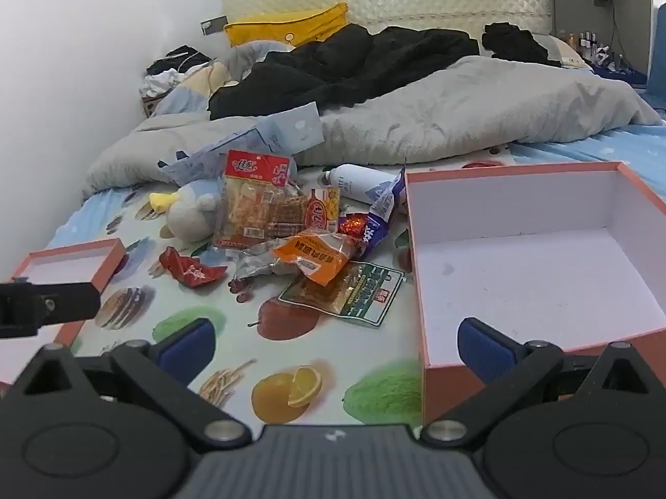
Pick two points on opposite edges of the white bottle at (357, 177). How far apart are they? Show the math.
Actual size ≈ 5.7 cm
Opposite edges: (351, 198), (361, 166)
Size in the image = √((361 - 351)² + (198 - 166)²) = 34 px
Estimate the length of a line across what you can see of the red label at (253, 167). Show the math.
Actual size ≈ 10.2 cm
Opposite edges: (226, 162), (287, 173)
Size in the image = √((287 - 226)² + (173 - 162)²) = 62 px
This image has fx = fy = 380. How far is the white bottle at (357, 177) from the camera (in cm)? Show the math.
Depth = focal length × actual size / size in the image = 380 × 5.7 / 34 = 63.7 cm
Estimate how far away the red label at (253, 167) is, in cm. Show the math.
Depth = focal length × actual size / size in the image = 380 × 10.2 / 62 = 62.5 cm
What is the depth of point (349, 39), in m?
0.959
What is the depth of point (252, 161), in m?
0.594
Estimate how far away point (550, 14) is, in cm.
158.4
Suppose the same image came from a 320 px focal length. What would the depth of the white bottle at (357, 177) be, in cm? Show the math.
Depth = focal length × actual size / size in the image = 320 × 5.7 / 34 = 53.6 cm
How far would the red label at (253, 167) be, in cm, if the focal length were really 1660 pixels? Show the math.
Depth = focal length × actual size / size in the image = 1660 × 10.2 / 62 = 273.1 cm
